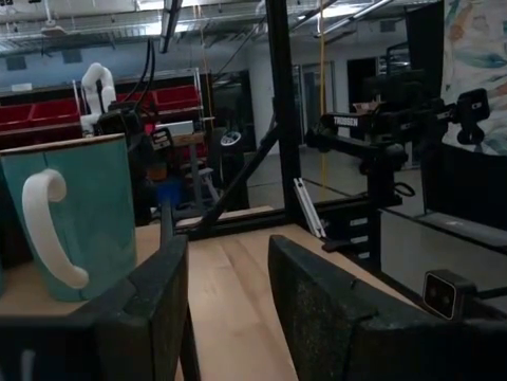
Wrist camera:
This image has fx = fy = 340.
Question: I need the distance from the fingertips to the mug at (68, 176). No need to be exact.
Answer: about 16cm

